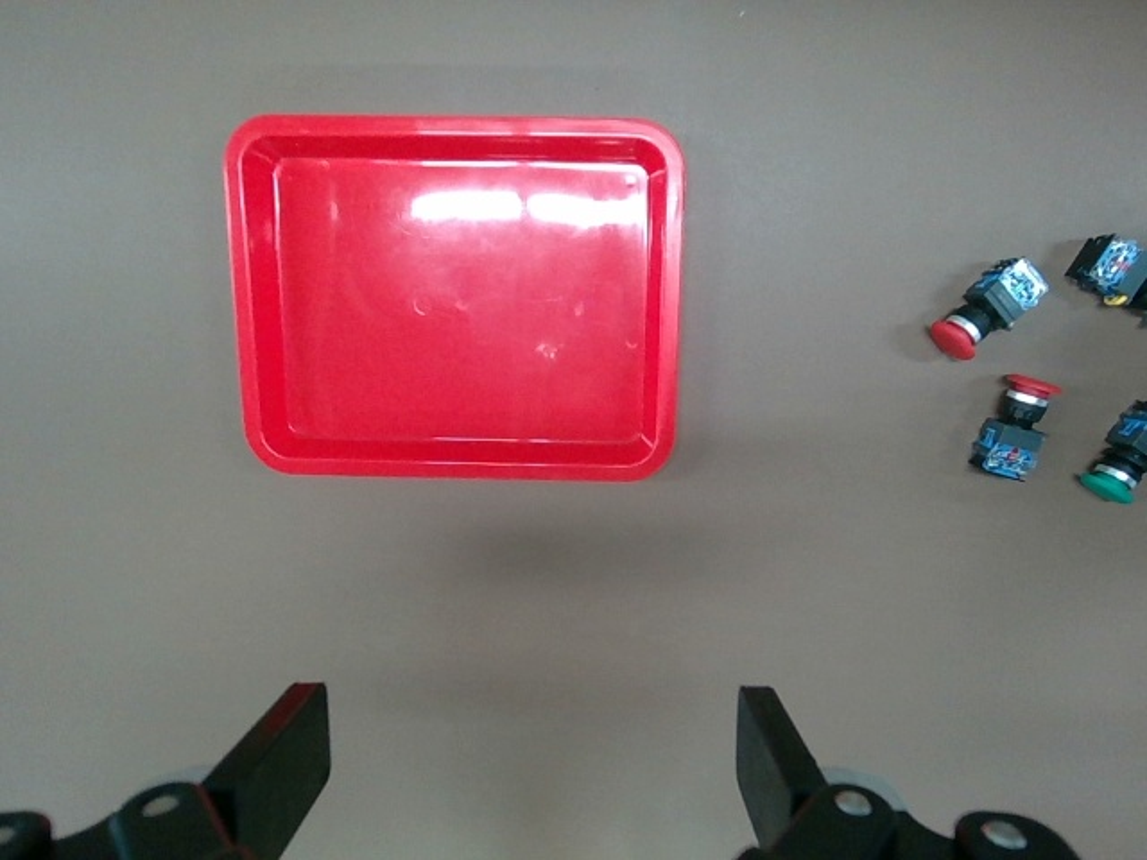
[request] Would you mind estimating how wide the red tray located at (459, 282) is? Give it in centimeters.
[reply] 32.9 centimeters.
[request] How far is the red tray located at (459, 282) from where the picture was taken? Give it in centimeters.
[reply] 53.8 centimeters.
